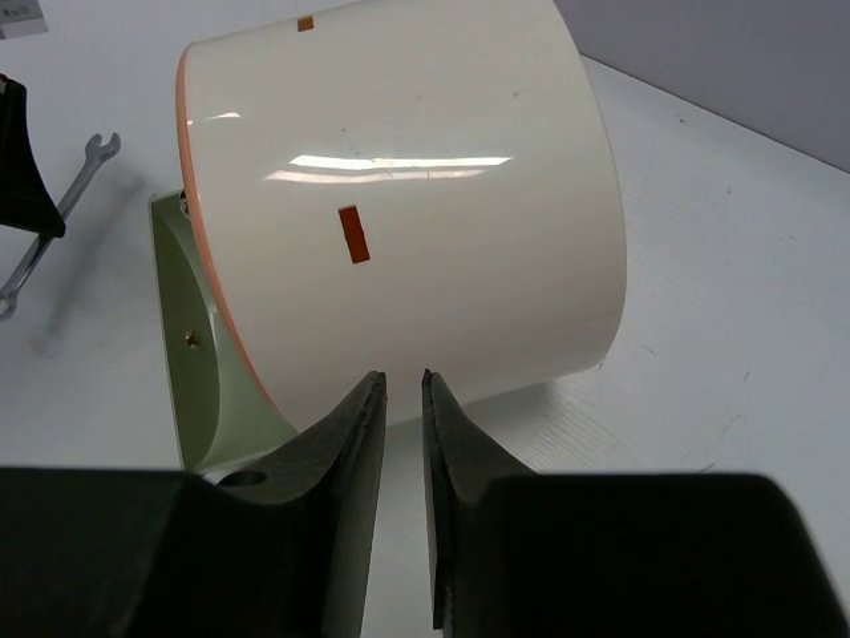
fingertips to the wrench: 449 mm
